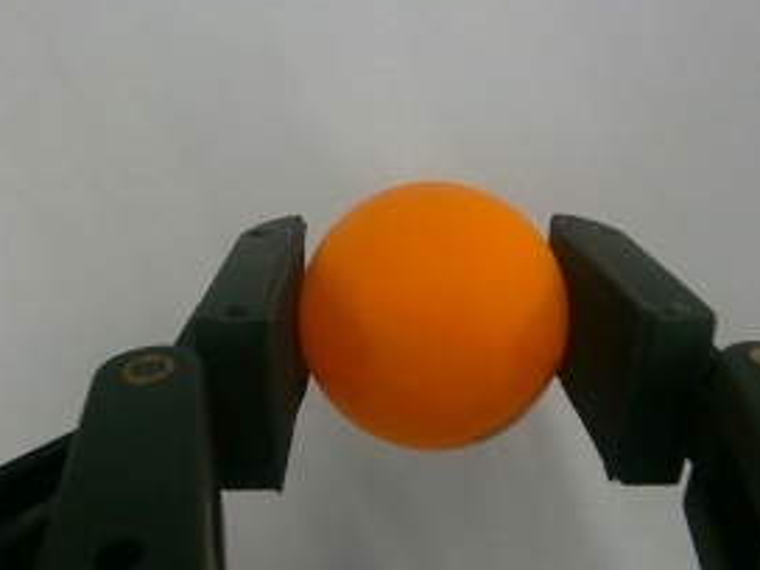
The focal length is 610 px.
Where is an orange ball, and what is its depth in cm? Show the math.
Pixel: (431, 300)
Edges: (339, 409), (527, 221)
Size in the image = sqrt((527 - 339)**2 + (409 - 221)**2) = 266 px
Actual size ~ 4.1 cm
Distance from the camera = focal length * actual size / size in the image = 610 * 4.1 / 266 = 9.4 cm
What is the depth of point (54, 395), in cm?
16.6
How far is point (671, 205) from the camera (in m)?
0.153
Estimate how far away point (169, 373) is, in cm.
7.3
